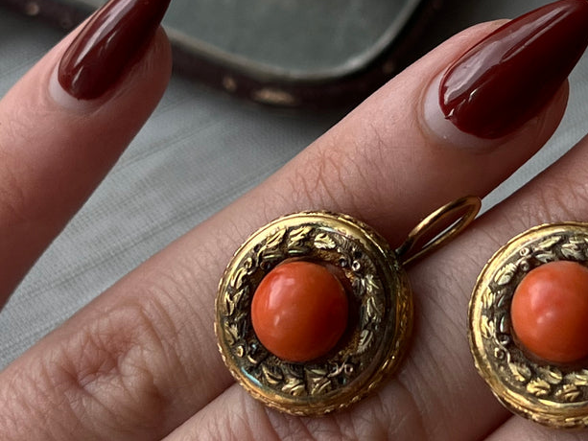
### How far are the orange coral stone at 562,312 and the gold earring at 322,305 from each other?
[A] 4.6 centimeters
[B] 2.5 centimeters
B

### Figure out the length of the gold earring at 322,305.
[A] 0.7 centimeters
[B] 3.2 centimeters
[C] 1.5 centimeters
[D] 0.3 centimeters
B

### Find the true width of the gold earring at 322,305.
2.1 centimeters.

### How far does the camera sit from the gold earring at 322,305?
[A] 18.0 centimeters
[B] 2.1 centimeters
[C] 4.3 centimeters
[D] 8.8 centimeters
A

